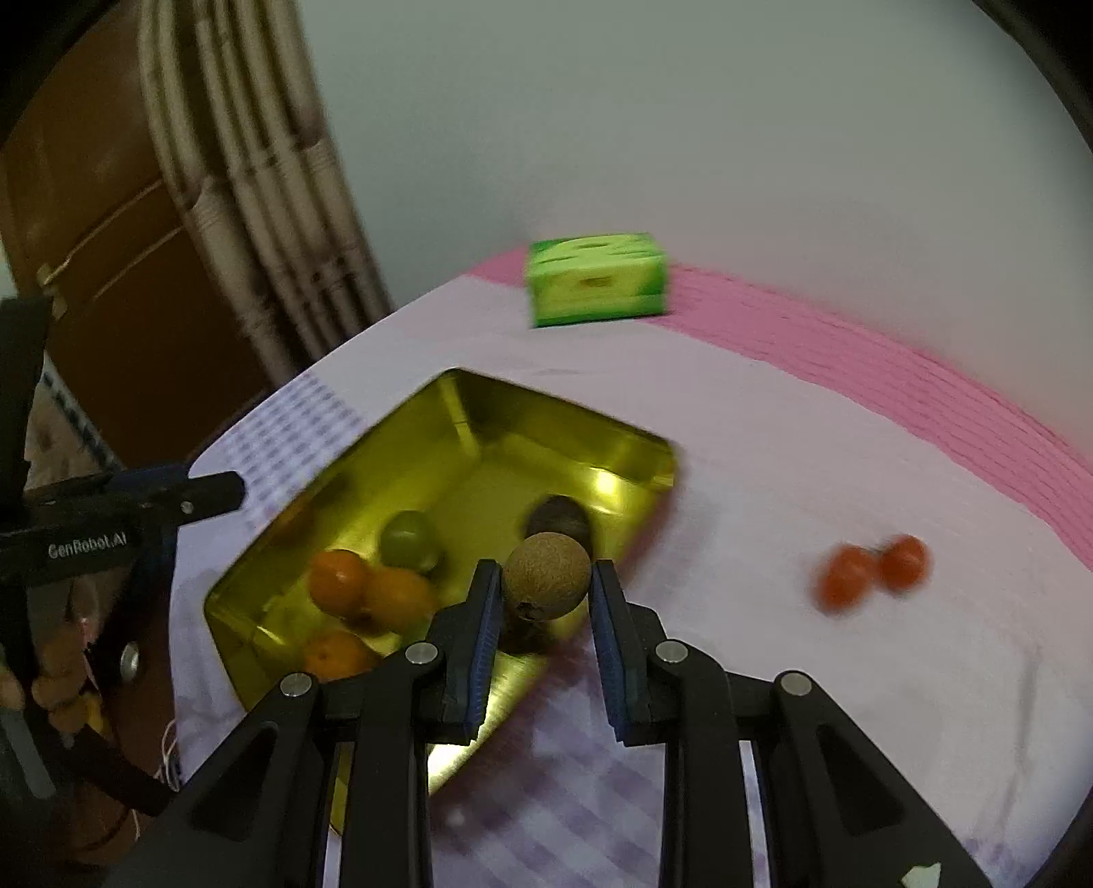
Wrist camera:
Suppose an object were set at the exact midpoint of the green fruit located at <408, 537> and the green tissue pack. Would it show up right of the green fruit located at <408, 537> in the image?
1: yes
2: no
1
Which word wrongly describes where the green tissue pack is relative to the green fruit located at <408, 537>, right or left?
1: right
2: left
2
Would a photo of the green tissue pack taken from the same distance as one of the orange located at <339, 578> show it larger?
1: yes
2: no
1
